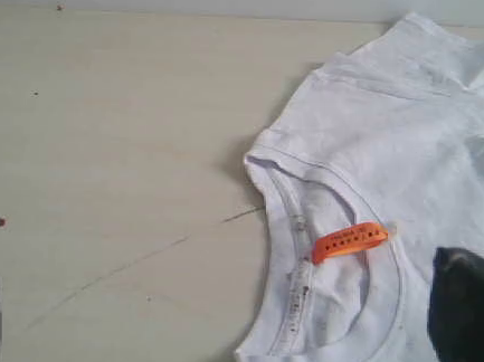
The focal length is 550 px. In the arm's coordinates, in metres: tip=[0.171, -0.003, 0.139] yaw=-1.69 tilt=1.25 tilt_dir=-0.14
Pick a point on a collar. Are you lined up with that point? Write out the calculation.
Collar: pixel (276, 198)
Spot straight below the gripper: below the image
Error right in the image ≈ 0.056 m
Error up in the image ≈ 0.212 m
Image right, in the arm's axes = (cos(yaw), sin(yaw)) = (cos(-1.69), sin(-1.69)) = (-0.119, -0.993)
Image up, in the arm's axes = (-sin(yaw), cos(yaw)) = (0.993, -0.119)
Move = error right × image right + error up × image up = 0.056 × (-0.119, -0.993) + 0.212 × (0.993, -0.119) = (0.204, -0.081) m
Goal = tip + move = (0.171, -0.003) + (0.204, -0.081) = (0.375, -0.084) m
Distance to move = √(0.204² + (-0.081)²) = 0.219 m
Lined up (within 0.02 m)? 0.219 ≥ 0.02, so no
